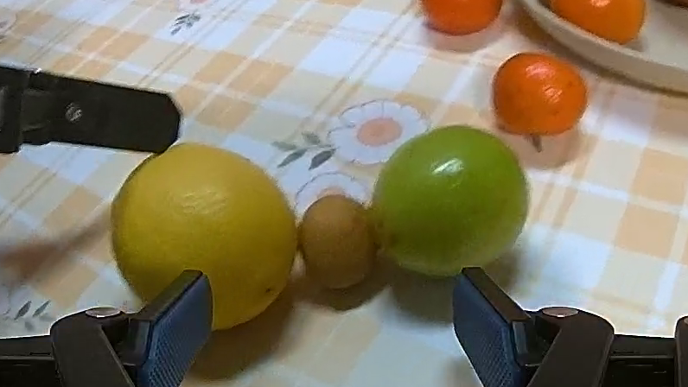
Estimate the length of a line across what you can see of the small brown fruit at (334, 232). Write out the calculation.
Actual size: about 3.0 cm
Opposite edges: (323, 196), (351, 287)
Apparent size = sqrt((351 - 323)^2 + (287 - 196)^2) = 95 px
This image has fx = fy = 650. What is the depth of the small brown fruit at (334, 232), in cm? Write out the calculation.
Depth = focal length * actual size / apparent size = 650 * 3.0 / 95 = 20.5 cm
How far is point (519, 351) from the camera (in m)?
0.097
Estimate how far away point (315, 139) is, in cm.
26.3
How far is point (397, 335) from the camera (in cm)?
18.8
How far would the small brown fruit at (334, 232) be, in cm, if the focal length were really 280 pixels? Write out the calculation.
Depth = focal length * actual size / apparent size = 280 * 3.0 / 95 = 8.8 cm
